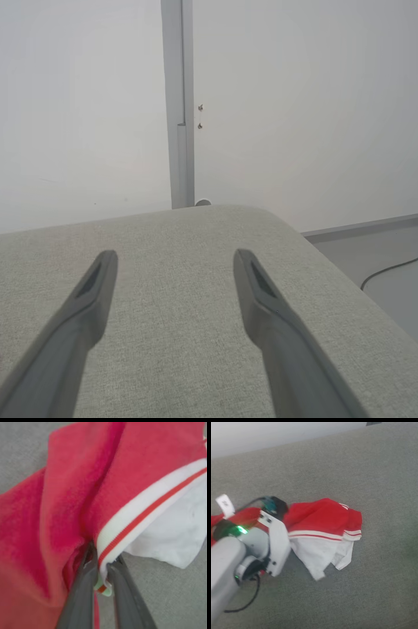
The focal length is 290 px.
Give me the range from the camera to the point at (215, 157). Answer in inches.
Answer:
26.7
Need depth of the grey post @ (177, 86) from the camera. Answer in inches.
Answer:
21.8
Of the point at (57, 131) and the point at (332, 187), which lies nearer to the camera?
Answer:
point at (57, 131)
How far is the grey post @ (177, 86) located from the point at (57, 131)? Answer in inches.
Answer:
9.6
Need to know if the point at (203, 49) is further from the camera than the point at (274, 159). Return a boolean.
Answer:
false
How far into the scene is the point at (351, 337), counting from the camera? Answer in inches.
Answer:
11.0
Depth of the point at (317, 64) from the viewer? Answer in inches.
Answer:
26.0
